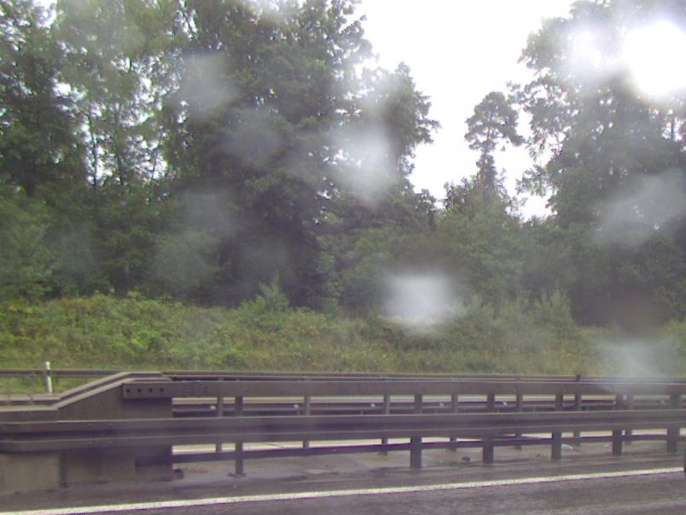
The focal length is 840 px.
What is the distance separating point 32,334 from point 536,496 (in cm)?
2668

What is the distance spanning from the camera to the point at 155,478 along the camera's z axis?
9.70 m

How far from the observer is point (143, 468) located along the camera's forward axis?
985 cm

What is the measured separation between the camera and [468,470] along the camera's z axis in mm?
10807

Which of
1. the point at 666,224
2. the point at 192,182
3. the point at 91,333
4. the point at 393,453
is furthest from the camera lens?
the point at 666,224

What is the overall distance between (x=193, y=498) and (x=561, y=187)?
54.2 metres

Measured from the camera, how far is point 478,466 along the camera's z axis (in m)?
11.2

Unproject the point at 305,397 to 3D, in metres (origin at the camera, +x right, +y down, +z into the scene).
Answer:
(-0.56, 2.03, 12.67)

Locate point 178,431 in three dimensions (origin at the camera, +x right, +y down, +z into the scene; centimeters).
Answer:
(-193, 197, 988)

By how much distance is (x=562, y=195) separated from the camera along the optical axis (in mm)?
62324

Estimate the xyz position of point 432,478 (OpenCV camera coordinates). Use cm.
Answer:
(109, 259, 1002)

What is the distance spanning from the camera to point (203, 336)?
1484 inches

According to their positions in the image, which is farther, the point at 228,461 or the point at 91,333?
the point at 91,333

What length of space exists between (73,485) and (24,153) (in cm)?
4087

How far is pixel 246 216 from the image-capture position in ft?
164

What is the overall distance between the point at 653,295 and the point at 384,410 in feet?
167

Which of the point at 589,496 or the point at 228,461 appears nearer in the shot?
the point at 589,496

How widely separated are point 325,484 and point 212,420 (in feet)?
5.20

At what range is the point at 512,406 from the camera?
39.7 feet

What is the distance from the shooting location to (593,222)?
63.4m

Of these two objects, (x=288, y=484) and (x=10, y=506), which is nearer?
(x=10, y=506)

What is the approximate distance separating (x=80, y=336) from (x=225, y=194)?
20.8 meters

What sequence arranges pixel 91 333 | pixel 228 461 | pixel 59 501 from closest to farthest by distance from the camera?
pixel 59 501 < pixel 228 461 < pixel 91 333
